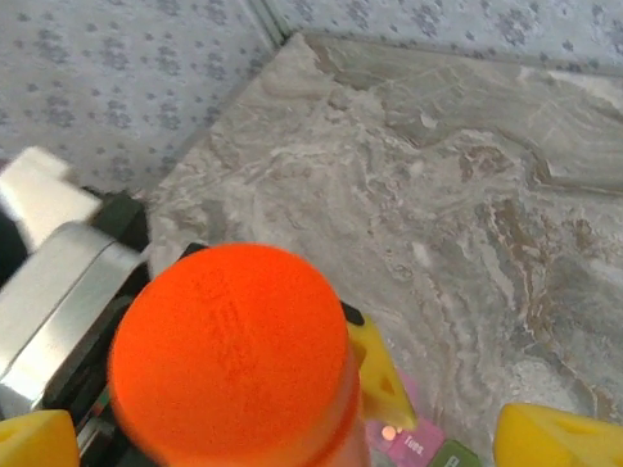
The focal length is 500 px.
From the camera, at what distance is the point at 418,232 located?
51.4 centimetres

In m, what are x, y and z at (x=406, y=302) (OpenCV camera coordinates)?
(0.088, 0.065, 0.476)

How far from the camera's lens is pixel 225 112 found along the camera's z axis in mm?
799

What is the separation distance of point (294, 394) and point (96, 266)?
56 millimetres

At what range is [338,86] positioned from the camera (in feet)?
2.311

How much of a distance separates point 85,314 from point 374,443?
0.359 m

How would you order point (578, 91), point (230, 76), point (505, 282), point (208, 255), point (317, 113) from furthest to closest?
point (230, 76) → point (317, 113) → point (578, 91) → point (505, 282) → point (208, 255)

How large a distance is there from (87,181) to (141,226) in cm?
68.8

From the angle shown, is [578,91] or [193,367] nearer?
[193,367]

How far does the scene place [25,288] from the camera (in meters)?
0.108

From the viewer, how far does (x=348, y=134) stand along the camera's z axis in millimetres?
641

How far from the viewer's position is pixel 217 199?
26.89 inches

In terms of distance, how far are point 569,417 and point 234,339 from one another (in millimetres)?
60

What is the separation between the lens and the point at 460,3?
23.18 inches

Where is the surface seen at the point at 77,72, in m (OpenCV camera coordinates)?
(-0.329, -0.227, 0.688)

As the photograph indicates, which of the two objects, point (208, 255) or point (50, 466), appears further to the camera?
point (208, 255)

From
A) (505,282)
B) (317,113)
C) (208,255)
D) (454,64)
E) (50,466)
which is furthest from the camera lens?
(317,113)

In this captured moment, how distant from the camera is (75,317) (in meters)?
0.106

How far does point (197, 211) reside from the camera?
2.254ft

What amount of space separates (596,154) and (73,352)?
49.8cm

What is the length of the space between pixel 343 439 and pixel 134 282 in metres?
0.059

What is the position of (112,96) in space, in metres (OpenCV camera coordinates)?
(-0.298, -0.205, 0.734)

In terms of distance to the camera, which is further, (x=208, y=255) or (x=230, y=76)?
(x=230, y=76)
